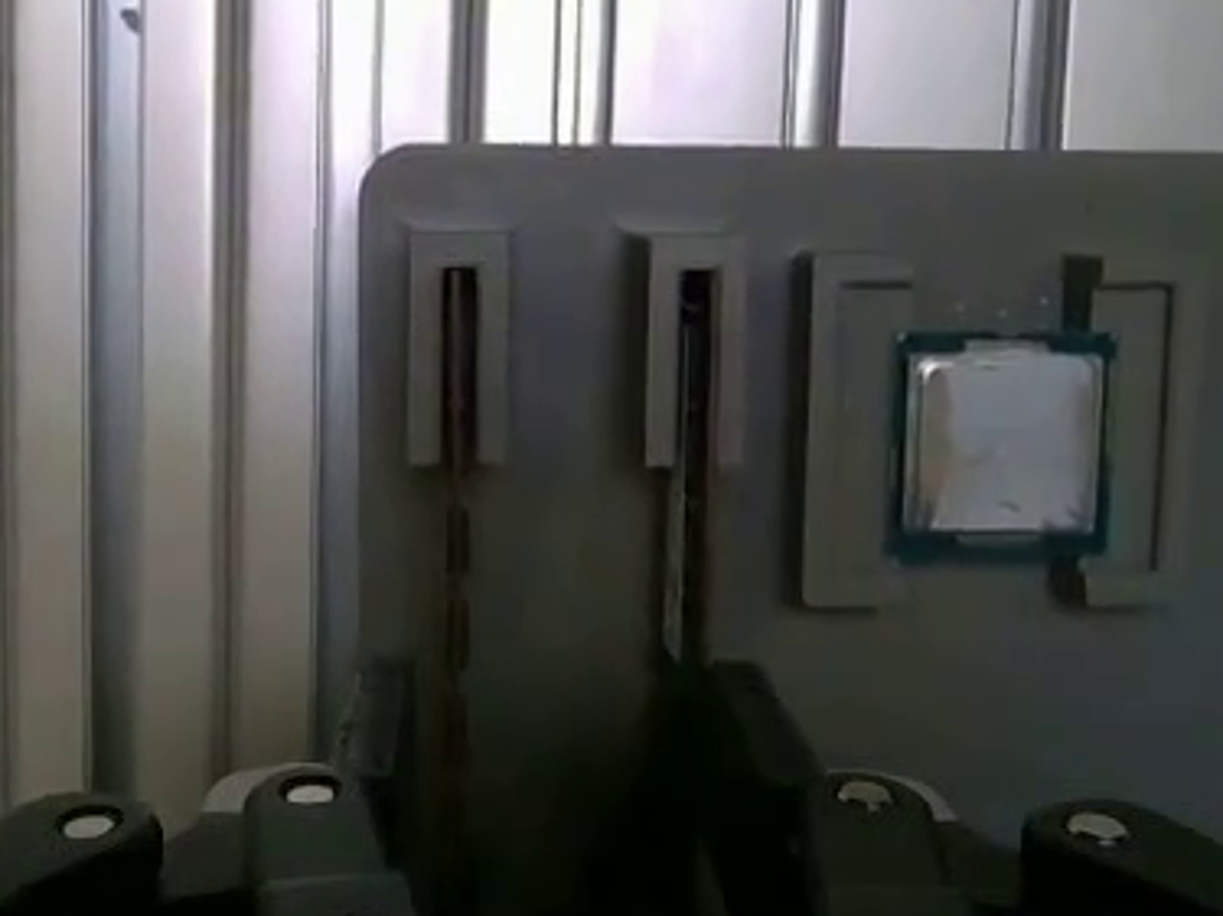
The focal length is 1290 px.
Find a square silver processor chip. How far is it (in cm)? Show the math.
Location: (1002, 415)
Edge pixels: (903, 439), (1102, 443)
Size in the image = √((1102 - 903)² + (443 - 439)²) = 199 px
Actual size ≈ 3.3 cm
Distance from the camera = focal length · actual size / size in the image = 1290 · 3.3 / 199 = 21.4 cm
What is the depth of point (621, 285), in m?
0.213
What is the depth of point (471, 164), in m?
0.212
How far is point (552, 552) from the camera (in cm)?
21.8
